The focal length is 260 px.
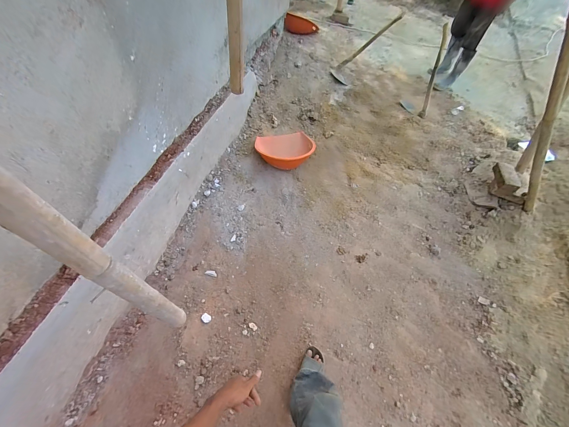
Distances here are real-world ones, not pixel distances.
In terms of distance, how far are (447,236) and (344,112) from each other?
50.47 inches

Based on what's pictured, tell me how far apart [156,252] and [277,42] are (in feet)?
7.012

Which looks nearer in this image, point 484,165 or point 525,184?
point 525,184

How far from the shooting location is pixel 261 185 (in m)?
1.828

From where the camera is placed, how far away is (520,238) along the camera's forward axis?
157.4 cm

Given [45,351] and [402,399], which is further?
[402,399]

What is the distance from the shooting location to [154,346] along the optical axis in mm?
1324

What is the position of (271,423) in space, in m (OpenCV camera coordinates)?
(-0.058, 0.939, 1.150)

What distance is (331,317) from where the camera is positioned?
137.7 centimetres

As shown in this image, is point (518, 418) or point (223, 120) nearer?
point (518, 418)

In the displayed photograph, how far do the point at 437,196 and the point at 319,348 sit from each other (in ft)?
4.427

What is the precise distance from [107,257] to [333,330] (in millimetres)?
1135

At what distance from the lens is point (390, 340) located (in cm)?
134.3

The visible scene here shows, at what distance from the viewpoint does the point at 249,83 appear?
6.791 ft

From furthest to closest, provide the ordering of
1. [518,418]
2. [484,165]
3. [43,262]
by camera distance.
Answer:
[484,165], [518,418], [43,262]

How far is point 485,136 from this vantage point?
7.285 ft

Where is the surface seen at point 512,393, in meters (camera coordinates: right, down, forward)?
(1.102, 0.871, 1.239)

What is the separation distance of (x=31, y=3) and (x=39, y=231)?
0.817m

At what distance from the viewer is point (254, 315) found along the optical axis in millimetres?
1391

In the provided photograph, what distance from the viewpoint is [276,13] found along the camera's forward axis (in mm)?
2296

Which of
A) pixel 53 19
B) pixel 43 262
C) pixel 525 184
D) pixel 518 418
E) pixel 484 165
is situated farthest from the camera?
pixel 484 165

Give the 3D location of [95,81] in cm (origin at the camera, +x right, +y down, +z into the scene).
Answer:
(-74.1, -51.7, 100.6)

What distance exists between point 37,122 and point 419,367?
6.251 ft
